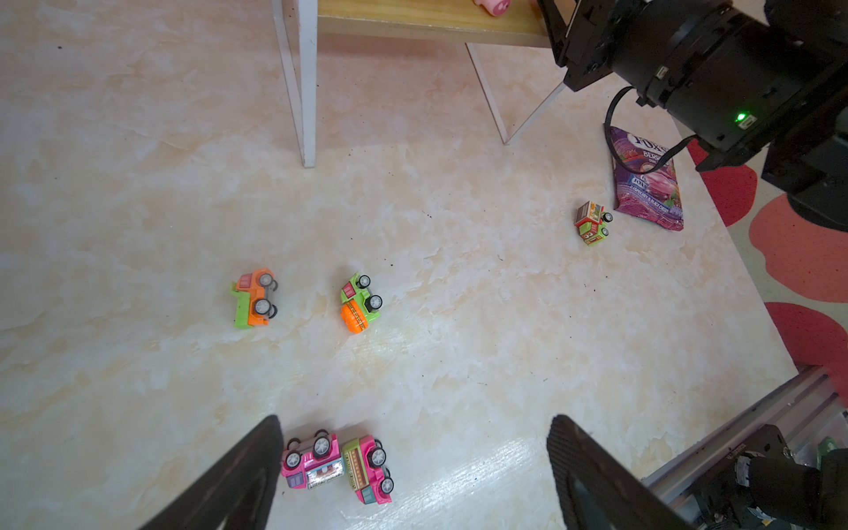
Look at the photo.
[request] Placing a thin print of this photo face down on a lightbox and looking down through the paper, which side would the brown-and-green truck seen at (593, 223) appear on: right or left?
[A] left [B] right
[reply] A
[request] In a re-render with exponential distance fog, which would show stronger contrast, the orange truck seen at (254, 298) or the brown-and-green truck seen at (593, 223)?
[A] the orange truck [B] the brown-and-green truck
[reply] A
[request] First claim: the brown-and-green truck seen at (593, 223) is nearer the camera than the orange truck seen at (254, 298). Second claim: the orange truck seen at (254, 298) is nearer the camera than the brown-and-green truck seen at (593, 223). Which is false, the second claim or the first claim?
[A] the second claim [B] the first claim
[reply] B
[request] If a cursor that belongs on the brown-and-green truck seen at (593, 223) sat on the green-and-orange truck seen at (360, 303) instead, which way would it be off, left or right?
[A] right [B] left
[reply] B
